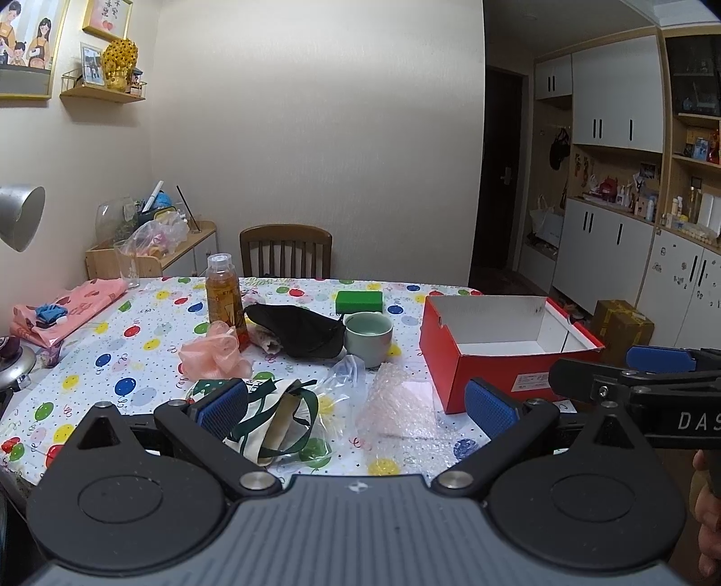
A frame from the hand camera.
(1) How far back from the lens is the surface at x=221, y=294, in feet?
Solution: 1.7
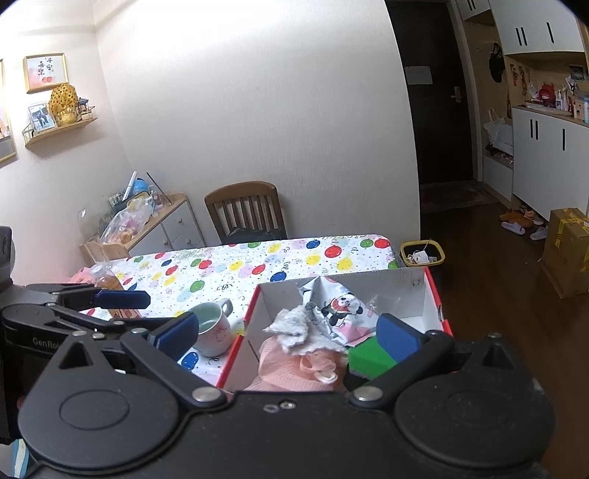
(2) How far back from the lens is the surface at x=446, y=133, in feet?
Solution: 7.5
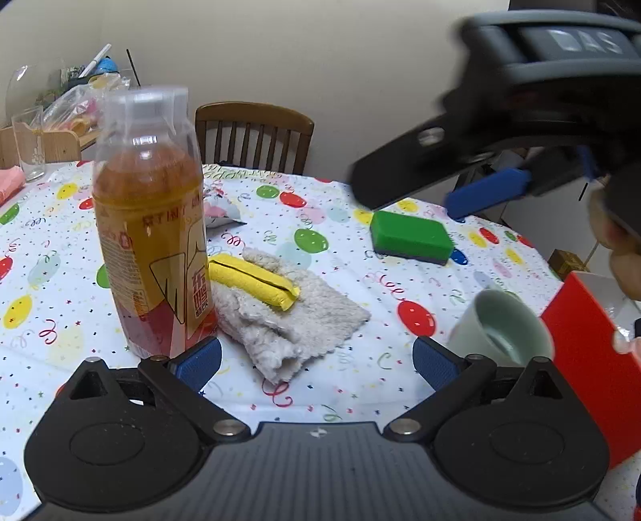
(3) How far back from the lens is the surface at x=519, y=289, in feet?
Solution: 1.2
